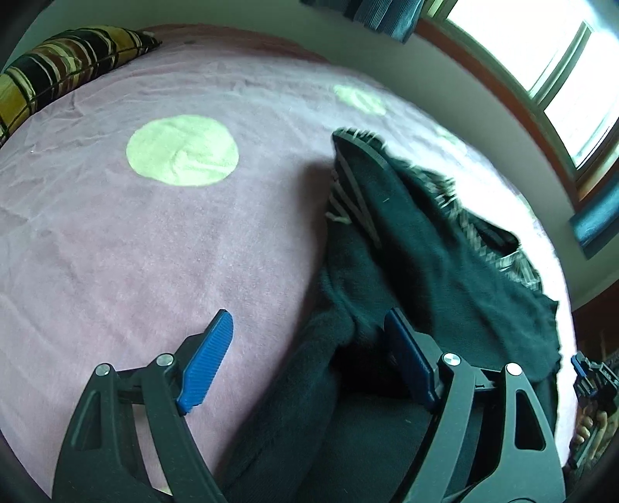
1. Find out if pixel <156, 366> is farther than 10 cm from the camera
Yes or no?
no
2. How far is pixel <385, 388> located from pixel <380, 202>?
11 cm
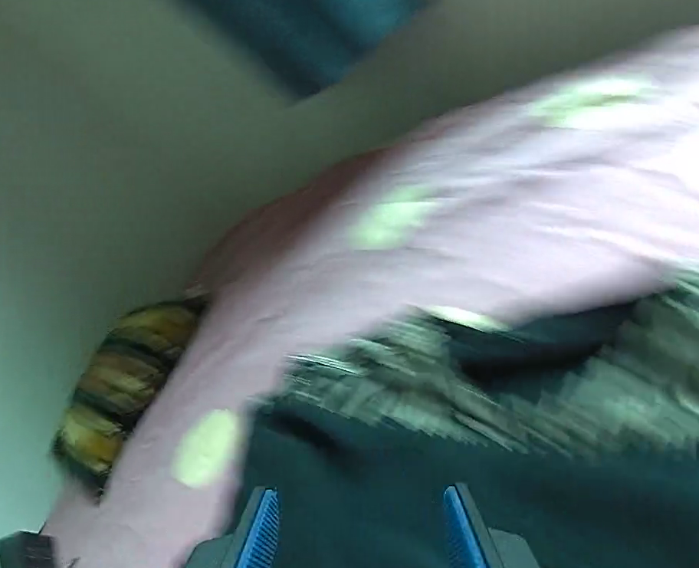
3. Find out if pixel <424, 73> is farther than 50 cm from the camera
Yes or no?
yes
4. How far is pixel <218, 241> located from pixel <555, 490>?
114 cm
